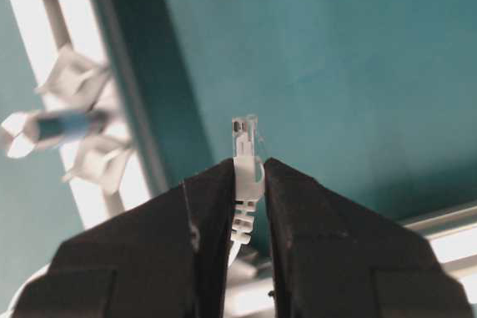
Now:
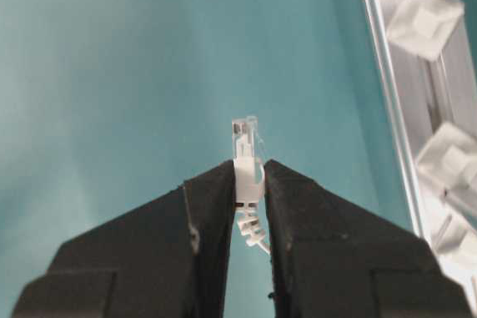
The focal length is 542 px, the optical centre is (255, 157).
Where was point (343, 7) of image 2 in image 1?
out of view
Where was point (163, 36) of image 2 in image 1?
out of view
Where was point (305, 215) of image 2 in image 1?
on the gripper
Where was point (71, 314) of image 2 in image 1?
on the gripper
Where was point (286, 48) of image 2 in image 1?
out of view
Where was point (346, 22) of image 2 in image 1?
out of view
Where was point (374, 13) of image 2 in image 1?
out of view
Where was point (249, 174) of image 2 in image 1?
moved
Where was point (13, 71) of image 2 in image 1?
out of view
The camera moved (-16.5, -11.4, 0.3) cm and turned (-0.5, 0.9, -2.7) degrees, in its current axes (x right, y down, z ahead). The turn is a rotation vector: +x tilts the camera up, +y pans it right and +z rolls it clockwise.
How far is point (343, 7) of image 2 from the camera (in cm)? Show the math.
Same point in image 1: out of view, so can't triangulate
Depth ≈ 22.3 cm
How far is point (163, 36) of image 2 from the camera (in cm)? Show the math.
Same point in image 1: out of view, so can't triangulate
Depth ≈ 23.1 cm
